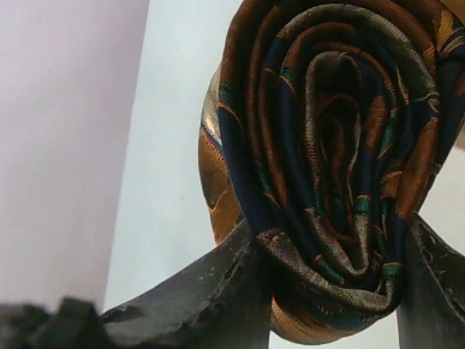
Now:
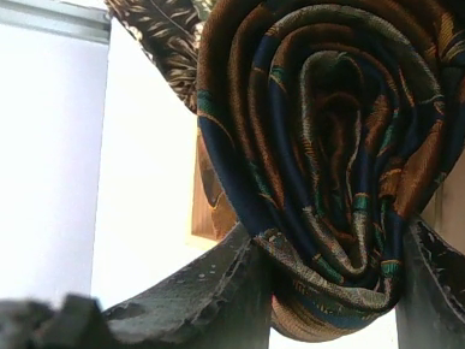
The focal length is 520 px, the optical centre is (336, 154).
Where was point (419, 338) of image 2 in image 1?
on the gripper
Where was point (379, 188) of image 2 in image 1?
moved
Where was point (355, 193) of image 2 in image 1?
moved
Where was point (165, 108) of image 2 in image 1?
out of view
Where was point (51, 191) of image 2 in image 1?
out of view
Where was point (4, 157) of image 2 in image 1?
out of view
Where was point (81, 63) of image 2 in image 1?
out of view
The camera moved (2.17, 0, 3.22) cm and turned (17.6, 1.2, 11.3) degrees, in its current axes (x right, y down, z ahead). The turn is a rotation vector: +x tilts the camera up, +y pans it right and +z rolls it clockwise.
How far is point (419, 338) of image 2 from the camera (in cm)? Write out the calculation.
Match in image 1: it moves with the camera, so can't triangulate
Depth by eye ≈ 9.4 cm
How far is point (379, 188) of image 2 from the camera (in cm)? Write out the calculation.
Match in image 1: it moved, so can't triangulate
Depth by eye ≈ 12.1 cm
